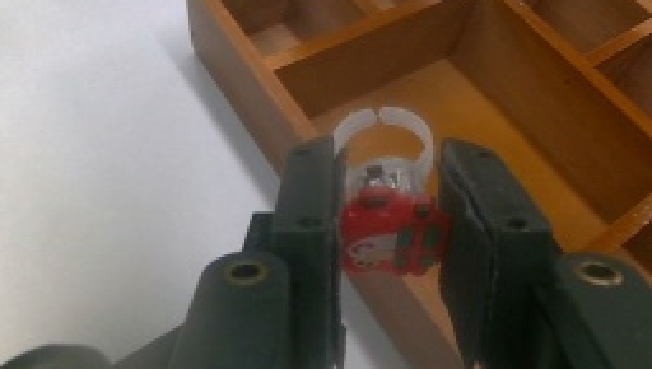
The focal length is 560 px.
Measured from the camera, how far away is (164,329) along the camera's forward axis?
21.6 centimetres

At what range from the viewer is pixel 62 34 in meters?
0.286

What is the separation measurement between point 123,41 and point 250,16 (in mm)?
68

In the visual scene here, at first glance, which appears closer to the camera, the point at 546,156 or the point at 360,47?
the point at 360,47

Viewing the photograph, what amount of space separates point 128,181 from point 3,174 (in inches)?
2.12

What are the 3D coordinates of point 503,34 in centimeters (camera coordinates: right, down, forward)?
(8.6, -7.3, 26.2)

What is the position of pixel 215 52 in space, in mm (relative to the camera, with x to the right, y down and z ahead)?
(-51, -61, 253)

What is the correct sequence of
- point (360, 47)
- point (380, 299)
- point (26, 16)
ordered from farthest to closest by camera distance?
point (26, 16), point (360, 47), point (380, 299)

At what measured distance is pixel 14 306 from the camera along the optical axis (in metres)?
0.216

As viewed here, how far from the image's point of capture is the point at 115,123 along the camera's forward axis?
10.28 inches

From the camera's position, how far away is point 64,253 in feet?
0.749

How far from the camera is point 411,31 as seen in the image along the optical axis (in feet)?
0.839

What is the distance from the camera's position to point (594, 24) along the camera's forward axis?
0.288 metres

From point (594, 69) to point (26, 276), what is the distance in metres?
0.251

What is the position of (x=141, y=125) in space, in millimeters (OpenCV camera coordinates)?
(-87, -28, 261)

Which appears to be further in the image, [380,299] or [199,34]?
[199,34]

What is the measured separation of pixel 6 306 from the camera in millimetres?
216

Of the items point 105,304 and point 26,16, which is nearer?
point 105,304

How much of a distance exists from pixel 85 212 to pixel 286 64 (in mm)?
106

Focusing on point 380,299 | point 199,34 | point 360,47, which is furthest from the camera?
point 199,34

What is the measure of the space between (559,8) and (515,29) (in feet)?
0.223

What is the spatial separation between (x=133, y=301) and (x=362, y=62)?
0.464 ft

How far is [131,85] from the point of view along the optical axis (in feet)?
0.895
